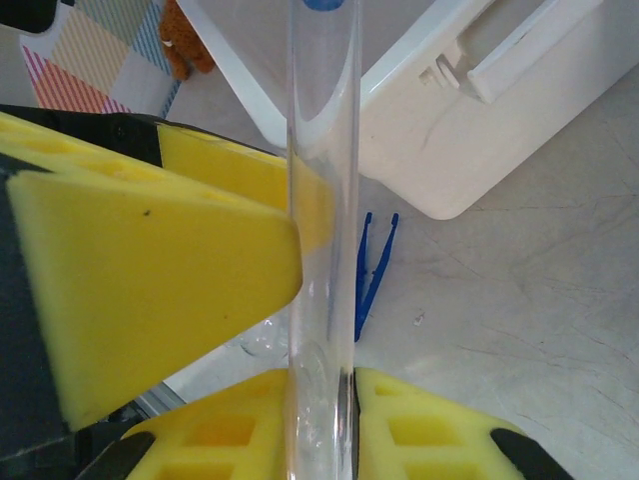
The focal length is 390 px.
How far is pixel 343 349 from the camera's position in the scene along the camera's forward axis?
3.21 inches

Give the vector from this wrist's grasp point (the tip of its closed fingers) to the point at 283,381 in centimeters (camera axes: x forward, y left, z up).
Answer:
(-1.1, 0.8, 0.6)

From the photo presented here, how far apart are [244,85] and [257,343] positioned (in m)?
0.244

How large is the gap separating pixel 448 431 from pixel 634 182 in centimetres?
24.6

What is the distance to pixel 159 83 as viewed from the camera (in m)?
0.667

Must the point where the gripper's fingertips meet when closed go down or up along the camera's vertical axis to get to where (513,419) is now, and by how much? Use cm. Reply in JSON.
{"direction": "down", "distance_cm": 7.1}

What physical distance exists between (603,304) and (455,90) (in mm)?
156

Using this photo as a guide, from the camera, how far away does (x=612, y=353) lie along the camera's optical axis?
215mm

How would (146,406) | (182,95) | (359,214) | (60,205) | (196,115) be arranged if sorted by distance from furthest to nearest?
(182,95) → (196,115) → (146,406) → (359,214) → (60,205)

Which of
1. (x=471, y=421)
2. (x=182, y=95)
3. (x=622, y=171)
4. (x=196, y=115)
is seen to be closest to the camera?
(x=471, y=421)

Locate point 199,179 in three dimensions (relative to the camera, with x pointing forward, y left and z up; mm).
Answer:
(117, 35, 19)

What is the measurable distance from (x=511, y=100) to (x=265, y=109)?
127mm

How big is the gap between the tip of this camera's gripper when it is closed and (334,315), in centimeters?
2.4

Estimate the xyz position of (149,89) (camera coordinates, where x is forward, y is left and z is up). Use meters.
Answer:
(0.658, 0.279, 0.256)

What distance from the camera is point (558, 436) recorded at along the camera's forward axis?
21.8cm

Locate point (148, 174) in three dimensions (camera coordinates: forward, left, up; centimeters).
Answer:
(6.3, 2.7, 1.1)

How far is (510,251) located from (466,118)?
0.364 feet

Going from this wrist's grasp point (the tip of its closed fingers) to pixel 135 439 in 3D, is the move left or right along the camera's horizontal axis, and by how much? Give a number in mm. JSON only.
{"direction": "left", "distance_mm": 30}

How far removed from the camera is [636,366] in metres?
0.208

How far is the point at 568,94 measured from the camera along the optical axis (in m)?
0.228

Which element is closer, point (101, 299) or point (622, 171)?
point (101, 299)

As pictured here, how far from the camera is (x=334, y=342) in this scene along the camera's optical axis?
0.263 ft

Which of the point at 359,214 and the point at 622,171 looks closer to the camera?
the point at 622,171

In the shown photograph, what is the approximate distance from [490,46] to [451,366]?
0.198 metres

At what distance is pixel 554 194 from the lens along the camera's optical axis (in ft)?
0.842

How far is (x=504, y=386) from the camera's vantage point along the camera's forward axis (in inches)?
9.46

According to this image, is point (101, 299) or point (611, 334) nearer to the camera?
point (101, 299)
